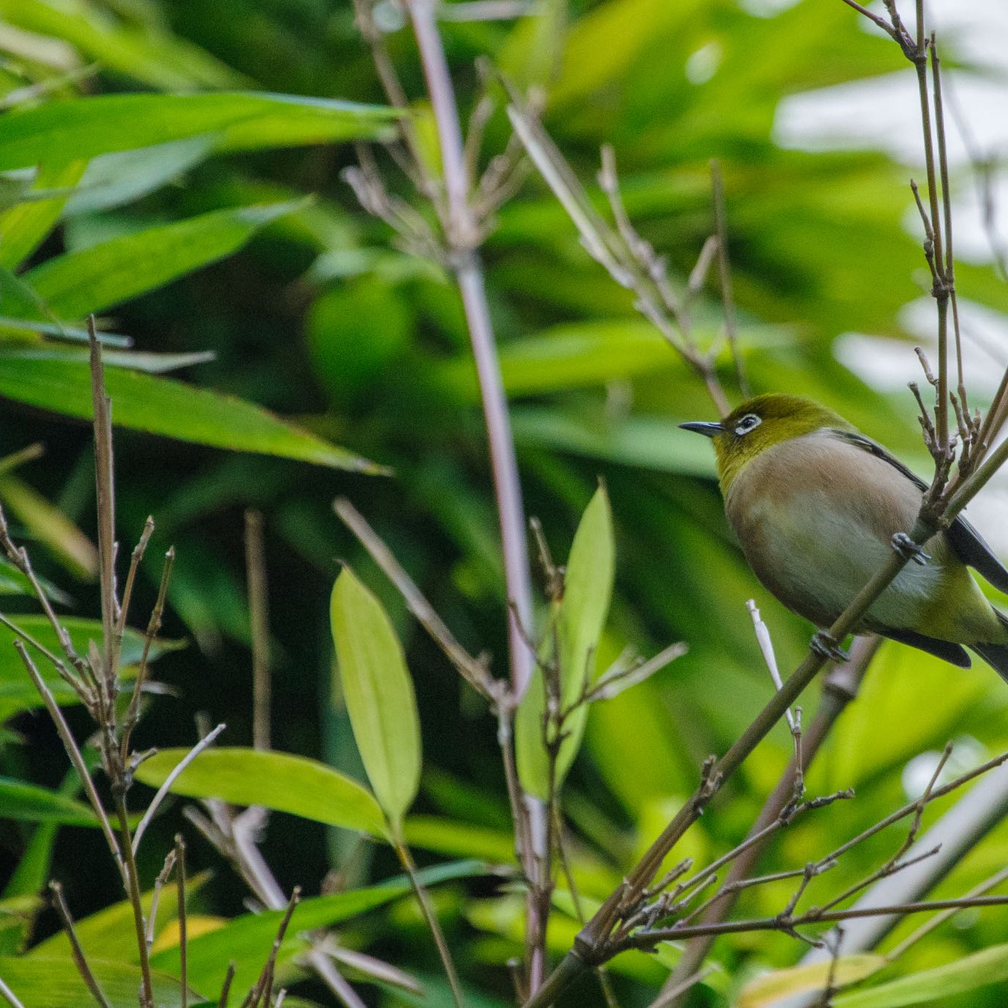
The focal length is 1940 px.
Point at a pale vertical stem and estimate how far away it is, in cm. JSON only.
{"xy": [259, 633], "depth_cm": 48.2}
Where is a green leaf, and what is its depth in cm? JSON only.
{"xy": [144, 127], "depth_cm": 50.3}
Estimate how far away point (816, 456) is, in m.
0.52
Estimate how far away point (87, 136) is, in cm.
50.4
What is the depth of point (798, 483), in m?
0.51
